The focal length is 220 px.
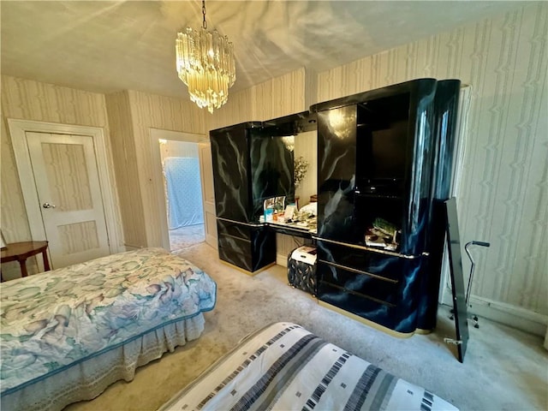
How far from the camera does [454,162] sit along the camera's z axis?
2.02 meters

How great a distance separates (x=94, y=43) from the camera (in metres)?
2.12

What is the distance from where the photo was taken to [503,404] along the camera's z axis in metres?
1.36

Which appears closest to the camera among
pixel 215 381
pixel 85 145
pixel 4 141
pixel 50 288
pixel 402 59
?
pixel 215 381

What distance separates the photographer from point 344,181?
2012 millimetres

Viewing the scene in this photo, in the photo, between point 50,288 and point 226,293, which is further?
point 226,293

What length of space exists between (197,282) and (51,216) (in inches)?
109

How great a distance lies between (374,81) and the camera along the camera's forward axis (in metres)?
2.39

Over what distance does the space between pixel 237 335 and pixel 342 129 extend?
206 cm

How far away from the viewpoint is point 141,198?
11.3 ft

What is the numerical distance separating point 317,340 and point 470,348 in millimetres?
1500

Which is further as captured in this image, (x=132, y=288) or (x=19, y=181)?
(x=19, y=181)

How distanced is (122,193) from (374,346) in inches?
157

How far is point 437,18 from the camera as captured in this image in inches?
70.8

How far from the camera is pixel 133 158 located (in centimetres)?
339

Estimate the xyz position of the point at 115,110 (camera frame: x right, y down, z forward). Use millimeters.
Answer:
(-2434, -1463, 3396)

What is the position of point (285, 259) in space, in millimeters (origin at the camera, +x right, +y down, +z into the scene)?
(173, 813, 3312)

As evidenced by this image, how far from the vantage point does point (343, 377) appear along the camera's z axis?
37.8 inches

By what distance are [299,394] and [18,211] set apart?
3.97 m

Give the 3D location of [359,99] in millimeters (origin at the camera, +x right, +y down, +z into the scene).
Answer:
(705, -875, 1833)

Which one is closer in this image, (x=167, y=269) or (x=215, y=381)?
(x=215, y=381)

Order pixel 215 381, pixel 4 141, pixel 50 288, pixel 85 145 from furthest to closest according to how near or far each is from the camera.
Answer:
pixel 85 145, pixel 4 141, pixel 50 288, pixel 215 381

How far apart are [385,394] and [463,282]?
1591mm
